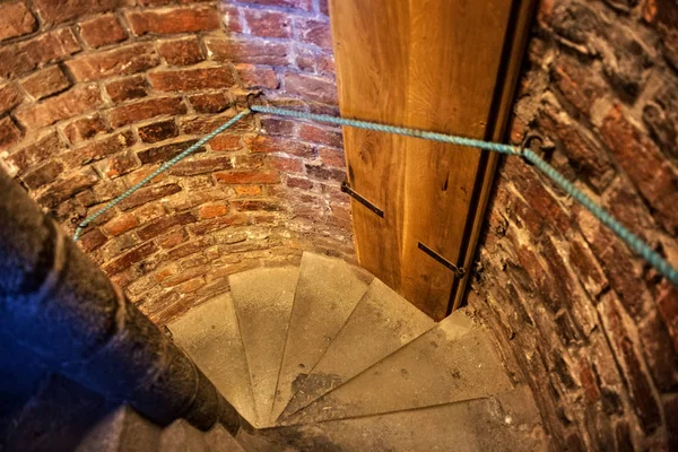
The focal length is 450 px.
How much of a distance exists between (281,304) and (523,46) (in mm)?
1792

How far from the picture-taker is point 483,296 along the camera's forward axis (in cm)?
178

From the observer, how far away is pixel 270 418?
6.74ft

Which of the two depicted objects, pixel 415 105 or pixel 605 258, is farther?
pixel 415 105

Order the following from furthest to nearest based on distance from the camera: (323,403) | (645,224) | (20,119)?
(323,403) > (20,119) > (645,224)

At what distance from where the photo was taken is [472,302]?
188cm

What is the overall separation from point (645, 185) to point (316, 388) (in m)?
1.54

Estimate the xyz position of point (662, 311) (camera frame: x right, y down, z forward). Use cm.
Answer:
(60, 16, 85)

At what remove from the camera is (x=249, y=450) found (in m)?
1.45

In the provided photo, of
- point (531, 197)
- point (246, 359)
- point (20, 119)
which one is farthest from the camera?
point (246, 359)

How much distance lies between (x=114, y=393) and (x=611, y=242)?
3.76 feet

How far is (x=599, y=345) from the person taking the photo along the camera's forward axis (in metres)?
1.11

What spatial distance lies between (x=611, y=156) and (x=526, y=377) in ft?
3.36

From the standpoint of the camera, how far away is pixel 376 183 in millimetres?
1676

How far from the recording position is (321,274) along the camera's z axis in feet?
7.78

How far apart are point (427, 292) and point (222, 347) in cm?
114

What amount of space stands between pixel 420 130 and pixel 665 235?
68 centimetres

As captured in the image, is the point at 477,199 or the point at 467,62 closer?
the point at 467,62

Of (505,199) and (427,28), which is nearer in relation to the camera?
(427,28)

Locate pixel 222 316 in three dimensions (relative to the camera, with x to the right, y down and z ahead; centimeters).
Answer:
(-65, 51, 252)

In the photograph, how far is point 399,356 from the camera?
6.11 feet

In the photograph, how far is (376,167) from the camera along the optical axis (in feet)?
5.30

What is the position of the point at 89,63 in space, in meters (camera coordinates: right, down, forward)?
(-0.82, -0.53, 1.49)
